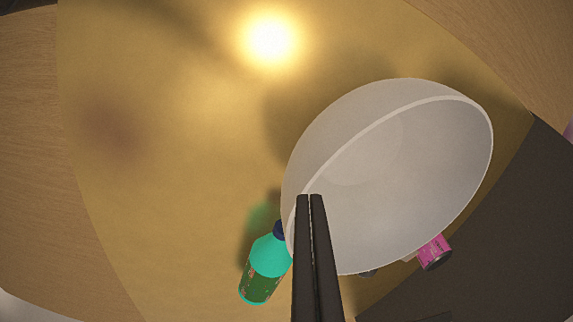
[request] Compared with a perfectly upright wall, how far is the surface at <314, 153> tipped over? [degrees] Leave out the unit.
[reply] 3
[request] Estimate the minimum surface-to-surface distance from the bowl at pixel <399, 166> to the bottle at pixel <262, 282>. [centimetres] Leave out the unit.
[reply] 3
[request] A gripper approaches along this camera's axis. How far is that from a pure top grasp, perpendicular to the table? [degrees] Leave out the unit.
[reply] 39
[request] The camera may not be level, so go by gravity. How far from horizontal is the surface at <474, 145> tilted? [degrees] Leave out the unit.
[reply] 85
